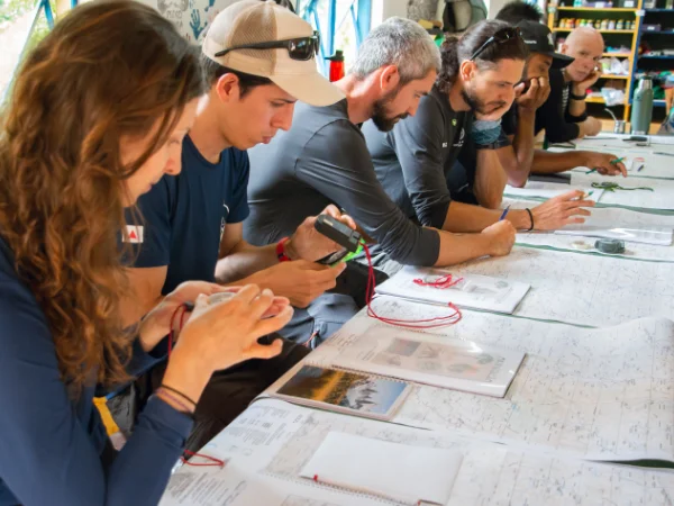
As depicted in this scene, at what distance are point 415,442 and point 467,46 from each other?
1724mm

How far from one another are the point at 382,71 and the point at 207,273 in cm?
81

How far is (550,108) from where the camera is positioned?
400 cm

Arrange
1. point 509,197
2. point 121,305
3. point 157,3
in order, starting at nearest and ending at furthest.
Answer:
point 121,305, point 509,197, point 157,3

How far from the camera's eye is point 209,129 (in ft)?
5.03

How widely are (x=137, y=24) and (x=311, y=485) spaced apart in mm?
616

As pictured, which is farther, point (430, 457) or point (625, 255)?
point (625, 255)

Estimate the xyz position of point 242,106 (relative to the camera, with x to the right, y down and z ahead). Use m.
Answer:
(-0.20, -0.31, 1.52)

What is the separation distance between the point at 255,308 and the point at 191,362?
118 millimetres

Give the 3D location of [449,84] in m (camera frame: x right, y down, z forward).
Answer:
(0.39, -0.58, 2.44)

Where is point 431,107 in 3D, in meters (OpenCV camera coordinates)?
(0.31, -0.47, 2.31)

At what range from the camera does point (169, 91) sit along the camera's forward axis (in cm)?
80

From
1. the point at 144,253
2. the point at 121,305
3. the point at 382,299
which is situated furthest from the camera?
the point at 382,299

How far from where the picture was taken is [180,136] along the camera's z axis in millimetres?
882

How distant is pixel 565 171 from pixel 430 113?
4.41 ft

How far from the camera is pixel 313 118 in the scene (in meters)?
1.87

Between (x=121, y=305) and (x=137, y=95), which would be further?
(x=121, y=305)

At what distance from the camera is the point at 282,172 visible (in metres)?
1.93

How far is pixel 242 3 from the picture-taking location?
1.54m

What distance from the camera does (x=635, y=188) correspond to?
2982mm

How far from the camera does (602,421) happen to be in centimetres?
112

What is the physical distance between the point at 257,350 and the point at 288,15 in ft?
2.88

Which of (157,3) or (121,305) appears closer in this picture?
(121,305)
